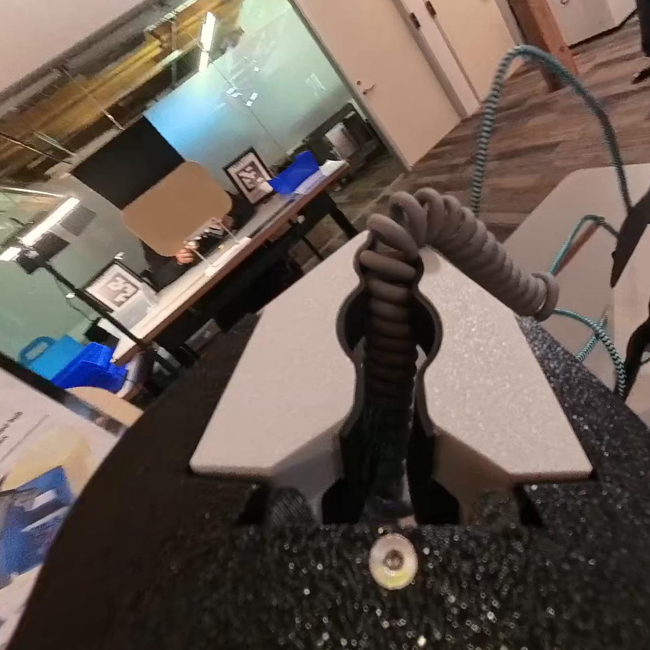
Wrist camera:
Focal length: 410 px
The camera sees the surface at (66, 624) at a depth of 6 cm.
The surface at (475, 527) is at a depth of 6 cm.
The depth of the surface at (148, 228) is 159 cm.
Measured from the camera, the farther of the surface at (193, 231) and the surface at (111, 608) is the surface at (193, 231).
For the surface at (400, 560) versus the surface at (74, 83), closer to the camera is the surface at (400, 560).
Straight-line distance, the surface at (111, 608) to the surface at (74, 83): 430 cm.
